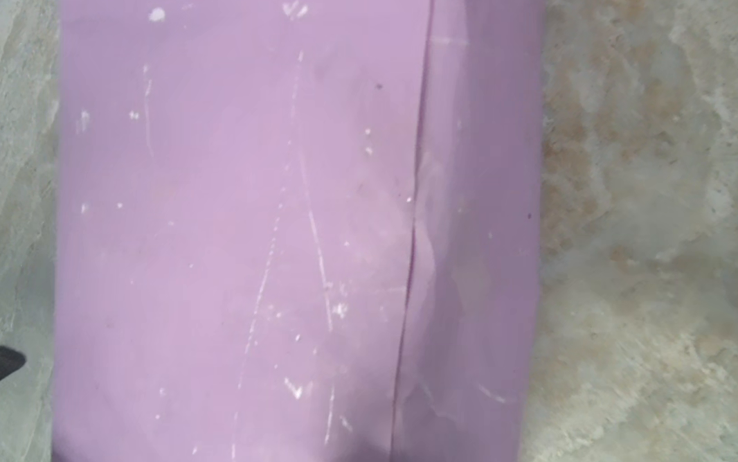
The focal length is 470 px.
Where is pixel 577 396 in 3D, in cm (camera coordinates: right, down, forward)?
(7.3, 5.4, 15.6)

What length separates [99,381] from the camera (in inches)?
5.84

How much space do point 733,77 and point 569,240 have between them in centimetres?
6.6

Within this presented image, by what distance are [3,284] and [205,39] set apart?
28.6 centimetres

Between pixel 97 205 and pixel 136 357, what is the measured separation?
44 mm

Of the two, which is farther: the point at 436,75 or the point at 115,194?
the point at 115,194

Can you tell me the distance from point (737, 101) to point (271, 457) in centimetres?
16.4

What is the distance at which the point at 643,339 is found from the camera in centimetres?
14.6

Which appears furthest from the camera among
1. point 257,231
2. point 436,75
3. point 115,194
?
point 115,194

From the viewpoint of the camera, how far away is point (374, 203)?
0.102 meters

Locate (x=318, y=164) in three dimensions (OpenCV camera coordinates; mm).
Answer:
(-11, -14, 108)

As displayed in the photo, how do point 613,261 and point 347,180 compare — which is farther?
point 613,261

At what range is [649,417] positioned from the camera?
14.6 centimetres

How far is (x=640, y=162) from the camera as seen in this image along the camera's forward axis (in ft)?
0.481

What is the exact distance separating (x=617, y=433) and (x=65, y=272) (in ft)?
0.616

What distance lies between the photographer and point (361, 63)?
10.3 centimetres

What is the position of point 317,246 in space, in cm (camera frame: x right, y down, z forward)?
(-1.2, 0.4, 10.9)

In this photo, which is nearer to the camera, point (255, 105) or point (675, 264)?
point (255, 105)

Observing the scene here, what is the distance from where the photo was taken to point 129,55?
0.450ft

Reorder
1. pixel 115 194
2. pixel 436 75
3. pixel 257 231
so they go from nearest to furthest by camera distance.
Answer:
pixel 436 75 < pixel 257 231 < pixel 115 194

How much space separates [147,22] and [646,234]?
16.0 centimetres

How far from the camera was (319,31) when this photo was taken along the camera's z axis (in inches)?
4.22

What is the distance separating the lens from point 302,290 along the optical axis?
0.111 m
